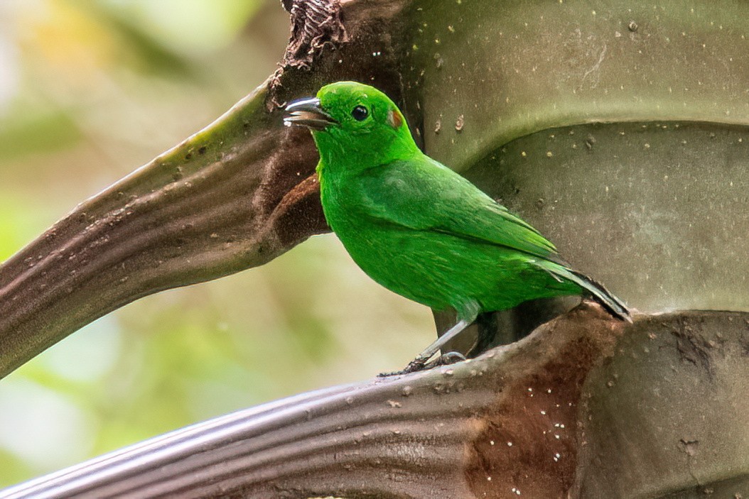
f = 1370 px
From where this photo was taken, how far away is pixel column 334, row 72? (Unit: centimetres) 42.7 cm.
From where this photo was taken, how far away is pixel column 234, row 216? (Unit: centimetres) 42.0 cm.
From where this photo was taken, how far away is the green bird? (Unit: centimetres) 42.3 cm.
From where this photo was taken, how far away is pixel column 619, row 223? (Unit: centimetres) 37.8 cm.
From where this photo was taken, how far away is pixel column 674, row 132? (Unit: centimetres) 37.9 cm.
